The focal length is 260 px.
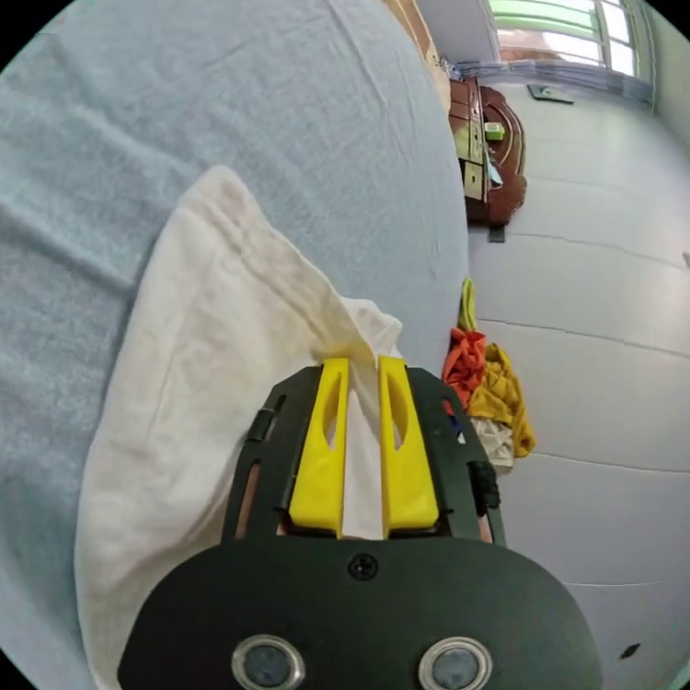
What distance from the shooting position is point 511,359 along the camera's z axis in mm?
1417

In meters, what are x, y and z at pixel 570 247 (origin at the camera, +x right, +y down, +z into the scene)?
(1.628, -0.758, 1.383)

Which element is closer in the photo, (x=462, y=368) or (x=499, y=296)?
(x=462, y=368)

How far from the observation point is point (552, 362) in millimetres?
1281

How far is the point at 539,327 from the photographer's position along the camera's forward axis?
4.522ft

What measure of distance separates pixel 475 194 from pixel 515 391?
1470 mm

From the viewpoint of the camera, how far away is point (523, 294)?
4.889 feet

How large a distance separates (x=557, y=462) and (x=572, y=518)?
1.273 feet

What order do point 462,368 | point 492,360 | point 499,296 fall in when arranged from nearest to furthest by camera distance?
point 462,368, point 492,360, point 499,296

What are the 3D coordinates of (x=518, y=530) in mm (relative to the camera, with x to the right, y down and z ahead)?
(1027, 1092, 1069)

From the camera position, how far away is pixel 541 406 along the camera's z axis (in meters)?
1.244

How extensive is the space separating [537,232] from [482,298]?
2.489 ft

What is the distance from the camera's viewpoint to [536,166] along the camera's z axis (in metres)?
1.692

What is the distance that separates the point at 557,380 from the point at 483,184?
4.982 feet

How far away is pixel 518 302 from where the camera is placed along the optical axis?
1497 millimetres

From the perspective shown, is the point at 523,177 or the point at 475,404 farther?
the point at 523,177

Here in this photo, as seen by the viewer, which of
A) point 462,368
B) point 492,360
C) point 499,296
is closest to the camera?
point 462,368

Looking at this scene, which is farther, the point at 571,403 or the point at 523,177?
the point at 523,177

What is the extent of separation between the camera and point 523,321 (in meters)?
1.442

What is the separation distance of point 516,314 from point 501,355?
24.03 inches

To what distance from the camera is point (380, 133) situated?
33.3cm

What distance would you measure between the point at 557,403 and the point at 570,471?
1.397ft

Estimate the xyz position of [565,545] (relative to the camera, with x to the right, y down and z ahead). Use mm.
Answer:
(1307, 1172, 876)
